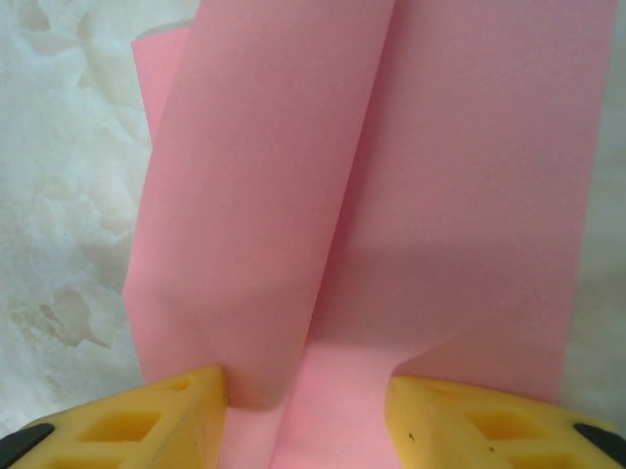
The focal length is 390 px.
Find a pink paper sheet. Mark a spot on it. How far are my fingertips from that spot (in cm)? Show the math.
Where the fingertips would meet: at (316, 383), depth ≈ 9.3 cm
Pink paper sheet: at (448, 282), depth ≈ 7.6 cm
Ahead = object depth - fingertip depth = 7.6 - 9.3 = -1.7 cm
Right of the fingertips ≈ 2.6 cm
Down from the fingertips ≈ -2.7 cm
Total distance = sqrt(ahead^2 + right^2 + down^2) = sqrt((-1.7)^2 + 2.6^2 + (-2.7)^2) = 4.1 cm
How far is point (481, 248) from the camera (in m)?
0.071
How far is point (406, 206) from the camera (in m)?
0.075
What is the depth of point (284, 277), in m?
0.095
